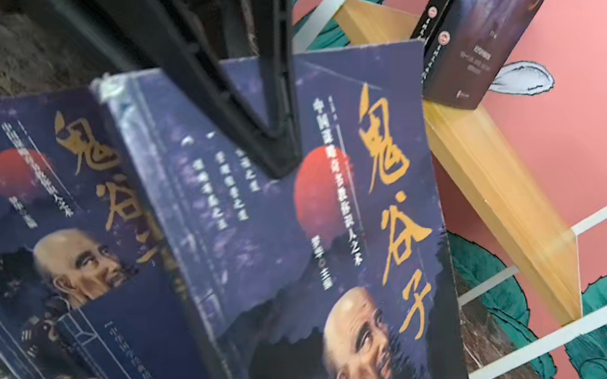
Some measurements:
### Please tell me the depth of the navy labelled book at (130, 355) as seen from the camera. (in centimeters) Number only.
28.1

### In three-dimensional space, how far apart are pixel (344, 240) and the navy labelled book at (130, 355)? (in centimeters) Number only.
17.0

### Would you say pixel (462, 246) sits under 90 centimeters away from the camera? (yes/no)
Yes.

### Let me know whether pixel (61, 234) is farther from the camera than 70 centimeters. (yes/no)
No.

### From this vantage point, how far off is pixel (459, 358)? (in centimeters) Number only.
25.6

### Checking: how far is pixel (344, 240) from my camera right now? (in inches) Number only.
7.3

